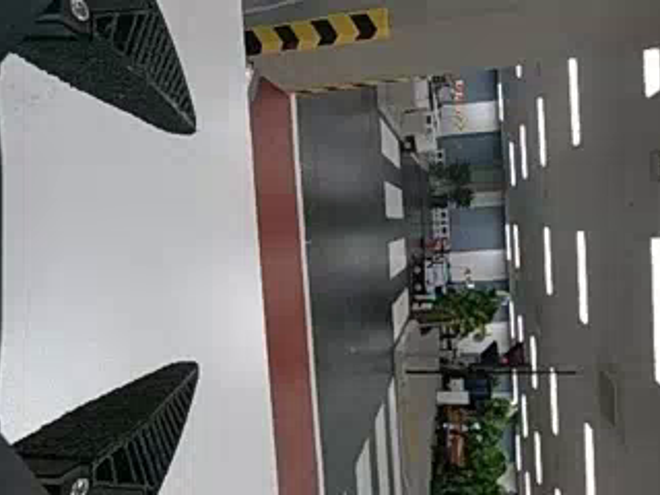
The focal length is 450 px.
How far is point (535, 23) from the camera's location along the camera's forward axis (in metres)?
2.009

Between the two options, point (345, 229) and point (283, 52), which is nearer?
point (283, 52)

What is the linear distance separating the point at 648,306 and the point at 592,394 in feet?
7.672

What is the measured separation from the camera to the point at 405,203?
27.462 feet

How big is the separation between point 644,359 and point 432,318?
471.5cm

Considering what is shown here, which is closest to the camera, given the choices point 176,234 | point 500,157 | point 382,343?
point 176,234

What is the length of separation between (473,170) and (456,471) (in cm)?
632.9

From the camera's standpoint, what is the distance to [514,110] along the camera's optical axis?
28.094 feet

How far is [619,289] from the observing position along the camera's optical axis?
173.47 inches

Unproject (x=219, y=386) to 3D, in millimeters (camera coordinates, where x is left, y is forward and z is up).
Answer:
(114, 484, -146)

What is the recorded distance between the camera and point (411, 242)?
350.43 inches

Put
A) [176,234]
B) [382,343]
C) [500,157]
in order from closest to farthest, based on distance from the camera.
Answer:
[176,234] < [382,343] < [500,157]

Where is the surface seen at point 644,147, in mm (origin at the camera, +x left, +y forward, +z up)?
(-2737, 3611, 873)

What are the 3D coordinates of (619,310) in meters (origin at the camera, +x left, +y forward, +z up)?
(-3.072, 4.440, -0.670)

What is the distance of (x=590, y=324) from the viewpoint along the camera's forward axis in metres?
5.520

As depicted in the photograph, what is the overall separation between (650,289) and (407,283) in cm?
471.1

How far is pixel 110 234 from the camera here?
14.29 inches

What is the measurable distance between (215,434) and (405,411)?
6.621 m

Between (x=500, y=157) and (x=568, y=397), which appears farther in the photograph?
(x=500, y=157)

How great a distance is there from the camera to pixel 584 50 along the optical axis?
2.333m

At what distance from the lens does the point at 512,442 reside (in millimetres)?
9674

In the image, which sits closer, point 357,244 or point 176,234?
point 176,234

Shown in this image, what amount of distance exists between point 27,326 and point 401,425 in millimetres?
6560
